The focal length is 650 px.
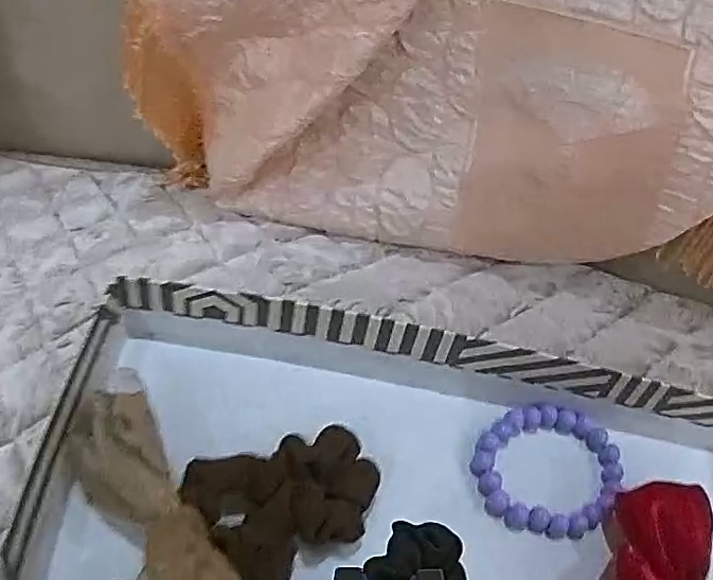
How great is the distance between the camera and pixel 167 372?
26.9 centimetres

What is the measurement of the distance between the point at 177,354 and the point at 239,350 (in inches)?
1.09

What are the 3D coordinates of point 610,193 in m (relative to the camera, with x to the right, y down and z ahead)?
(0.124, -0.052, 0.308)

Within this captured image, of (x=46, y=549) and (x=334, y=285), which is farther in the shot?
(x=334, y=285)

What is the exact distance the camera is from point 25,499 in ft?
0.623

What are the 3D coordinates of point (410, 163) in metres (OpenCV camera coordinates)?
(0.027, -0.065, 0.331)

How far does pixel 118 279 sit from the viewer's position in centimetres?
25.9

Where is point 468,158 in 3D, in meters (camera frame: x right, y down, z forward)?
(0.055, -0.067, 0.322)

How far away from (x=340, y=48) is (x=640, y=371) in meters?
0.220

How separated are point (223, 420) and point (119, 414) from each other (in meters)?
0.051

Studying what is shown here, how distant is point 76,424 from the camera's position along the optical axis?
22.0cm

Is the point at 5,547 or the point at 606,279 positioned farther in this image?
the point at 606,279

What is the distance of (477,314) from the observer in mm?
329

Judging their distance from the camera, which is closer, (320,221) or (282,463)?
(282,463)

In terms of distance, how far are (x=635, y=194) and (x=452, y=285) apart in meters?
0.106

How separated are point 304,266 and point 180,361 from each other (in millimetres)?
88

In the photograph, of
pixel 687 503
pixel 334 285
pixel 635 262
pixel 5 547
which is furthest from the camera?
pixel 635 262

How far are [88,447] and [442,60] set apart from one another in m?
0.234

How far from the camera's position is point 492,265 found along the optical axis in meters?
0.356

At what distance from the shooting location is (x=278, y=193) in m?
0.350

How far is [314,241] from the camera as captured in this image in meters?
0.350

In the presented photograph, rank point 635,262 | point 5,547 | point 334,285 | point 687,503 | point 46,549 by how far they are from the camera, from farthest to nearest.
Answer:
point 635,262 → point 334,285 → point 687,503 → point 46,549 → point 5,547

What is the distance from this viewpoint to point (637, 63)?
0.902 feet
